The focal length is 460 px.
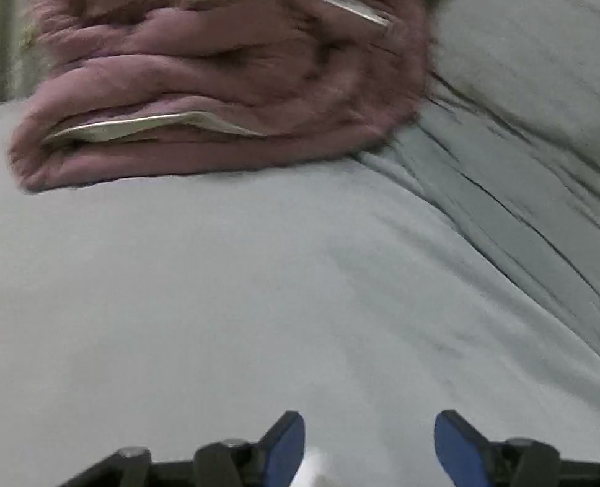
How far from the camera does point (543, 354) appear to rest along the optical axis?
0.790 feet

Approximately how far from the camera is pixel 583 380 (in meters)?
0.22

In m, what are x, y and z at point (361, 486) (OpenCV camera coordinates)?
(0.024, 0.104, 0.175)

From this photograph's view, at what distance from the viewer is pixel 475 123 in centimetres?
45.9

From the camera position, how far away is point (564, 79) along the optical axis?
13.54 inches

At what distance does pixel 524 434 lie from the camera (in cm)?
19.4

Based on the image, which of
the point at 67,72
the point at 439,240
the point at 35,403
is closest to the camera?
the point at 35,403

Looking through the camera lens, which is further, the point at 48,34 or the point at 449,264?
the point at 48,34

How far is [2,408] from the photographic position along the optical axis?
7.61 inches

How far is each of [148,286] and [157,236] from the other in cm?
6.4

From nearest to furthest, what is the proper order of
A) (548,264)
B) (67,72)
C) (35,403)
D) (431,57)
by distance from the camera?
1. (35,403)
2. (548,264)
3. (67,72)
4. (431,57)

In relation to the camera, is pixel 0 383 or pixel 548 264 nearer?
pixel 0 383

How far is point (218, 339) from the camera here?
250 mm

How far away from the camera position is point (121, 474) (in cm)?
7.9

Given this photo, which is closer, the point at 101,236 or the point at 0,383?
the point at 0,383

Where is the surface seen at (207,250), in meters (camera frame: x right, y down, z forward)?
(-0.067, 0.004, 0.328)

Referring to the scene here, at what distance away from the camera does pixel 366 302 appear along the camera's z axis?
0.938 feet

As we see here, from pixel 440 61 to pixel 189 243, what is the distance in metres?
0.39

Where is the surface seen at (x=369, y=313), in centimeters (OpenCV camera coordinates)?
(4.2, 4.3, 27.7)

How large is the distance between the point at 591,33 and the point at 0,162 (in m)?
0.64

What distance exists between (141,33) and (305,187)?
260 millimetres

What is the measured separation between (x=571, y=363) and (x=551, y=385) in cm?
2.6

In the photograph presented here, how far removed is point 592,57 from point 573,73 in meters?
0.03
